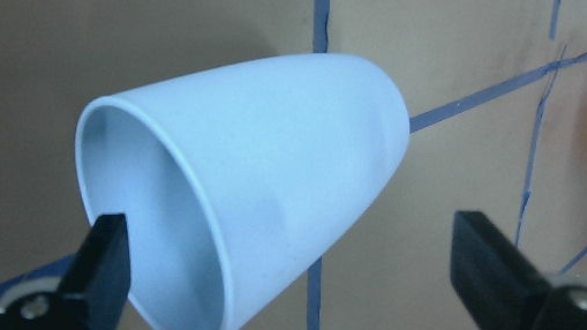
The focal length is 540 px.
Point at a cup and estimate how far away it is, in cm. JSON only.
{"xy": [236, 169], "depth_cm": 14.3}
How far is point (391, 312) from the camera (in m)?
0.35
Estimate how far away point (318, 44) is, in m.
0.25
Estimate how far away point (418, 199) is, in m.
0.34
